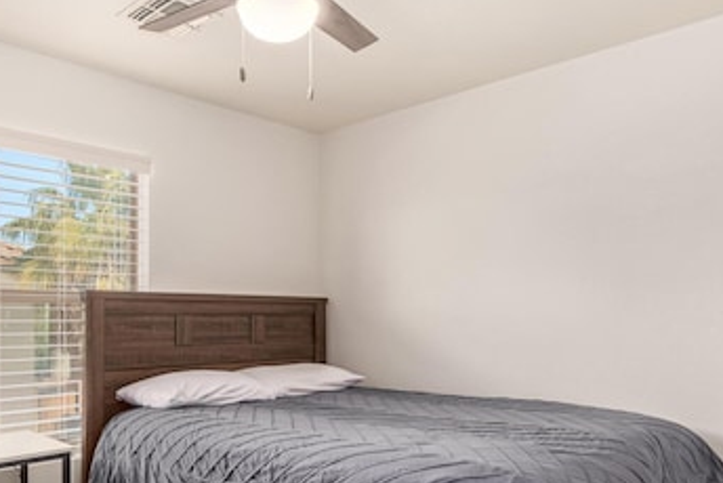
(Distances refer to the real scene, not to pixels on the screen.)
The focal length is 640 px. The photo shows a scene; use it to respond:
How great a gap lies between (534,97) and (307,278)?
1765 millimetres

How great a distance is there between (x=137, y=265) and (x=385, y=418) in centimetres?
164

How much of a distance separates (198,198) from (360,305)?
1200 millimetres

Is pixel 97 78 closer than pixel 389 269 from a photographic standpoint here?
Yes

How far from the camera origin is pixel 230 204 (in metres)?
3.81

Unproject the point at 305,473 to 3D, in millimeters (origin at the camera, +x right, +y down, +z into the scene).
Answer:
(-167, 693, 1843)

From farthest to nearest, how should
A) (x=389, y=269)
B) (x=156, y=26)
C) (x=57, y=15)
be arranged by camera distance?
(x=389, y=269) → (x=57, y=15) → (x=156, y=26)

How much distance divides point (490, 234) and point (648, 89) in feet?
3.18

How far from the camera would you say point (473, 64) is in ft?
10.8

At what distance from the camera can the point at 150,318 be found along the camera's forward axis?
124 inches

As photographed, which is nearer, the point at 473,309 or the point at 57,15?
the point at 57,15

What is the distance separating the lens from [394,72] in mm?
3367

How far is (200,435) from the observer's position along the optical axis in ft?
7.44

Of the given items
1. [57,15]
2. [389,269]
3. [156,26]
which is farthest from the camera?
[389,269]

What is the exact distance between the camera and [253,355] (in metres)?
3.64

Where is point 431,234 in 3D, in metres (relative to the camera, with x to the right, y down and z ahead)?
(0.39, -0.03, 3.74)

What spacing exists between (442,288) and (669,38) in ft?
5.15

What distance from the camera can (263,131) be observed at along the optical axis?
4.06m

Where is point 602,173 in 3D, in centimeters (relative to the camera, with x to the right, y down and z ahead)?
(111, -30, 315)

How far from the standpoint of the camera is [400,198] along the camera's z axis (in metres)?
3.91

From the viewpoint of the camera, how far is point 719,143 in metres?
2.84

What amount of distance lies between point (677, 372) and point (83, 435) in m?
2.64
